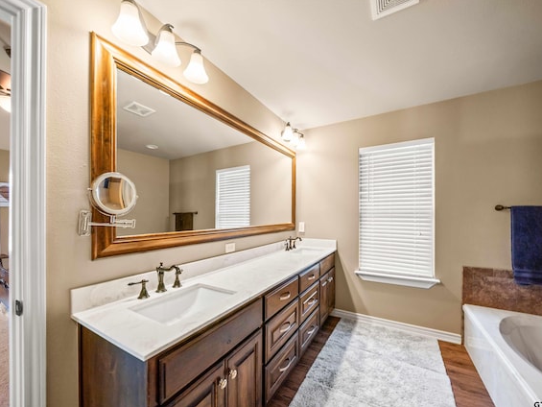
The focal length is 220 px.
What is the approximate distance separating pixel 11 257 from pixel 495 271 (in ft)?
11.1

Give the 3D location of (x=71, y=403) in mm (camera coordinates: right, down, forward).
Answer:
(-876, 875, 929)

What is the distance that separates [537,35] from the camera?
156cm

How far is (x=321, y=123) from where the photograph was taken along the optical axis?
289 cm

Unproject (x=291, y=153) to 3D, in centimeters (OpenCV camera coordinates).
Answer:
(25, -66, 298)

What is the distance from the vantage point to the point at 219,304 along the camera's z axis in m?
1.10

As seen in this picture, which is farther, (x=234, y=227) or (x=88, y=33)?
(x=234, y=227)

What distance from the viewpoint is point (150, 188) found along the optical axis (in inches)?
53.3

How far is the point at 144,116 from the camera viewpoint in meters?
1.31

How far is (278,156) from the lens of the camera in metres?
2.79

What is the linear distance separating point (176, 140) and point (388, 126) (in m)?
2.29

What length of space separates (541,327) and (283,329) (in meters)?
2.11

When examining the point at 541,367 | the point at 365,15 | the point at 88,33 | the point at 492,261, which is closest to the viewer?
the point at 88,33

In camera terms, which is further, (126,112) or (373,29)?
(373,29)

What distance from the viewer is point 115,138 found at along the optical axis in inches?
43.5

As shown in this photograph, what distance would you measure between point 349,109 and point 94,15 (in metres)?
2.29

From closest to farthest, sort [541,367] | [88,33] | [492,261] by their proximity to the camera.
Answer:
[88,33], [541,367], [492,261]

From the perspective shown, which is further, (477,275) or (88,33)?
(477,275)

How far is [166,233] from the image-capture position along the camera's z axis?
1.38 metres

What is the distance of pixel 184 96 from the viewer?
1.47 meters

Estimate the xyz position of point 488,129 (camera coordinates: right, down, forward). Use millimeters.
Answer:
(2027, -695, 2223)

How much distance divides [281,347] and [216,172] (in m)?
1.43

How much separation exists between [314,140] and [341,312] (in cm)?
219
